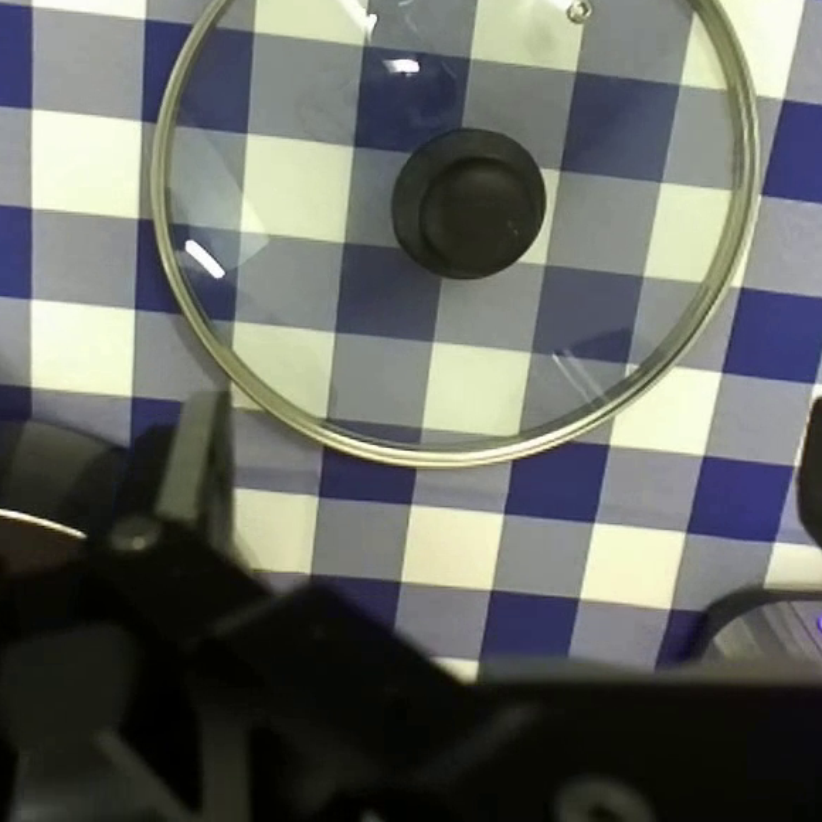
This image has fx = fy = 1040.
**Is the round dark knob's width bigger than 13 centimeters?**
no

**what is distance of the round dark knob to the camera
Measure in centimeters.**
38.6 centimeters

